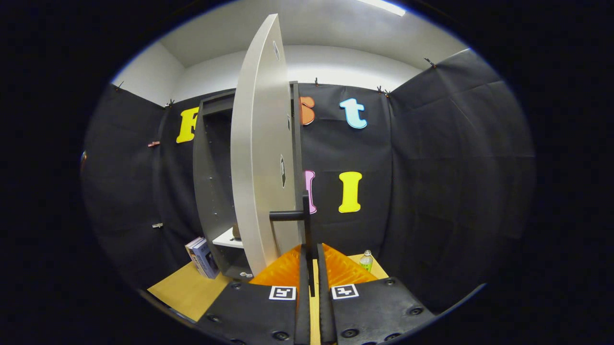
What is the depth separation between the white shelf @ [226, 241] and the small green bottle @ [366, 261], the farther of the two, in centimeters? Number only.
Answer: 9.7
depth from camera for the shoe cabinet @ [206, 182]
Give it in centimeters. Number only.
Answer: 49.7
What distance is the spot at pixel [362, 198] from the camera at, in centimeters? Number only.
Answer: 103.1
Kindly provide the distance between the white shelf @ [226, 241] and the spot at pixel [407, 126]. Give it in centimeters. Number only.
Answer: 121.7
